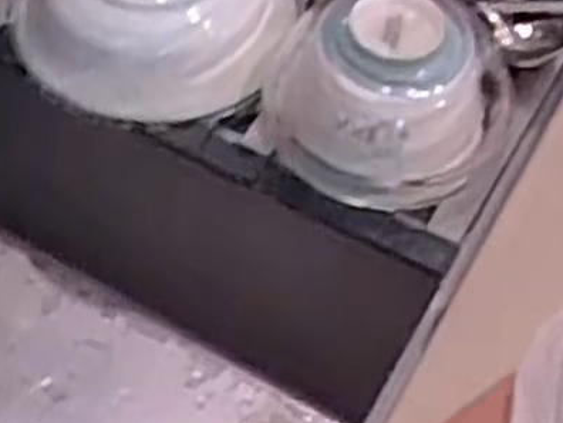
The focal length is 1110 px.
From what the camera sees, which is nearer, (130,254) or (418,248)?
(418,248)

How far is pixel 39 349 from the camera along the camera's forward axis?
2.630 ft

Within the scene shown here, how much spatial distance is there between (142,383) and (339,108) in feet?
0.992

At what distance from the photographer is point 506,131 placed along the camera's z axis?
2.118 ft

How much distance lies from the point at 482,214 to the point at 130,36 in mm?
222

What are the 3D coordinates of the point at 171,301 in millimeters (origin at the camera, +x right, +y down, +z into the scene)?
(-79, 65, 799)

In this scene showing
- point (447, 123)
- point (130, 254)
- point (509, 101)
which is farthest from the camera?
point (130, 254)

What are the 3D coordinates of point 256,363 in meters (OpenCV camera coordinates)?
(-0.019, 0.112, 0.826)

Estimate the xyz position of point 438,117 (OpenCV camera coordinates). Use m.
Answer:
(0.082, -0.050, 0.594)

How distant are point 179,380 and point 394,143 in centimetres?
29.2

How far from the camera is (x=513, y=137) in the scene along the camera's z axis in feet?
2.117

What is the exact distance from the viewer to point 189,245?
0.727m

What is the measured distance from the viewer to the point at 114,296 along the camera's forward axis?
2.684ft

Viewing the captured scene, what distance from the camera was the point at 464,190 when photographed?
2.030 feet

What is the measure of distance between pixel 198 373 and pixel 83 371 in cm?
8.4

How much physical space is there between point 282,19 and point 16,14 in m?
0.165

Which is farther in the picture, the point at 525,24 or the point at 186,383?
the point at 186,383

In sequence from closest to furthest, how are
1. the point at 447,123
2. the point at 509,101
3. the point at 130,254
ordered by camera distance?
the point at 447,123 < the point at 509,101 < the point at 130,254

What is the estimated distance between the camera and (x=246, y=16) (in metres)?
0.649

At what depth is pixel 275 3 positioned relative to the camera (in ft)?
2.137

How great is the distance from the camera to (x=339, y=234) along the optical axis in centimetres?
63.5

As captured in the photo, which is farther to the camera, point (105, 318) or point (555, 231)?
point (105, 318)
